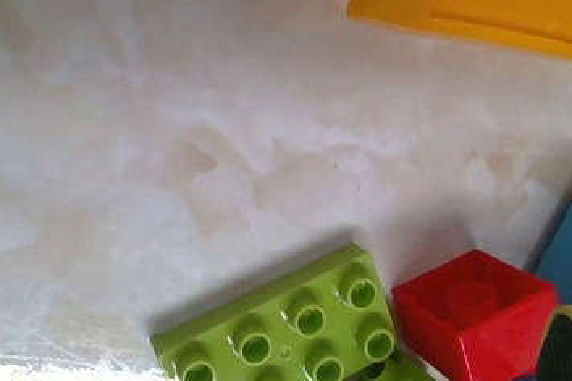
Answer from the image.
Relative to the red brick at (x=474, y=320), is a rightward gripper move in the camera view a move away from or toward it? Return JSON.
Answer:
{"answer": "toward"}
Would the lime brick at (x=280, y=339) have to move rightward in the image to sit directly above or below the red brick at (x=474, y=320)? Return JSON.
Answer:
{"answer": "yes"}
